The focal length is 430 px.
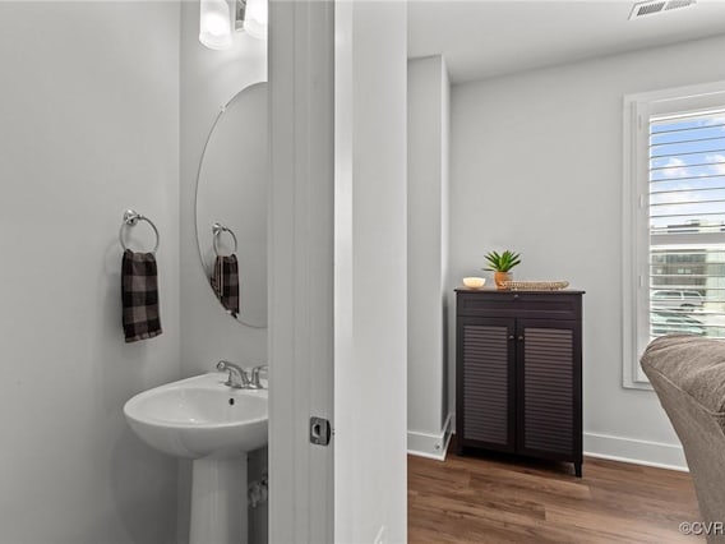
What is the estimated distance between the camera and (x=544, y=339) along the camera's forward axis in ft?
8.51

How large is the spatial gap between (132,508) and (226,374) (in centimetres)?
57

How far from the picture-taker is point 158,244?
161cm

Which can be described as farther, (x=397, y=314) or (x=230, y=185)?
(x=230, y=185)

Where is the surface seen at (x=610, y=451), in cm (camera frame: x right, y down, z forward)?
(158, 114, 281)

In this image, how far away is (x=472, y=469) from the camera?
8.59 ft

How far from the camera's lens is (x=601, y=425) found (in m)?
2.86

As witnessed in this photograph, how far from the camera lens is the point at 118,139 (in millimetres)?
1475

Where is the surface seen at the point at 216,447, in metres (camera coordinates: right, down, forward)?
(-0.41, 0.49, 1.21)

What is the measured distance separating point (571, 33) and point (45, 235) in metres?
2.84

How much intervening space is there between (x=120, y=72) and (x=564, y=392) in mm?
2667

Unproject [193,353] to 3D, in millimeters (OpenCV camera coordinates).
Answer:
(-673, 322, 1708)

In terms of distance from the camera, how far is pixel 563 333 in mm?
2560

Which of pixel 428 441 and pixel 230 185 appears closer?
pixel 230 185

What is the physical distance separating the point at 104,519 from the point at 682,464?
3026mm

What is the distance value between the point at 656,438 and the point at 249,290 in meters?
2.68

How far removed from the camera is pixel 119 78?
147 centimetres

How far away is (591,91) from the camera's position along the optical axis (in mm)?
2895

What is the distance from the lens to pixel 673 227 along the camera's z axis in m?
2.69

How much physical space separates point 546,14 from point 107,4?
213 centimetres

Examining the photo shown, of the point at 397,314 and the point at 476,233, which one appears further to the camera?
the point at 476,233

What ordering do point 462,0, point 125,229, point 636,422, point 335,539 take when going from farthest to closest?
point 636,422
point 462,0
point 125,229
point 335,539

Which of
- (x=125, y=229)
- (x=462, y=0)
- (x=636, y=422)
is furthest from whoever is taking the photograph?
(x=636, y=422)
